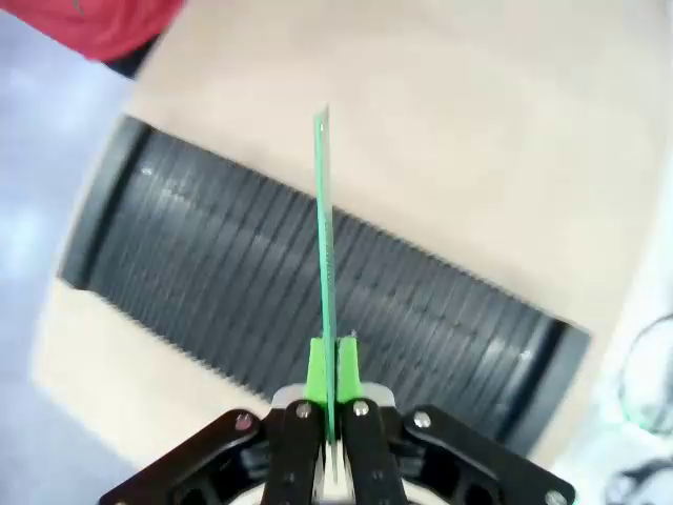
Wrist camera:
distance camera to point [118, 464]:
108.0 centimeters.
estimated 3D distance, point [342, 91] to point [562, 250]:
26.1 centimeters.
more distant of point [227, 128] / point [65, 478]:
Point [65, 478].
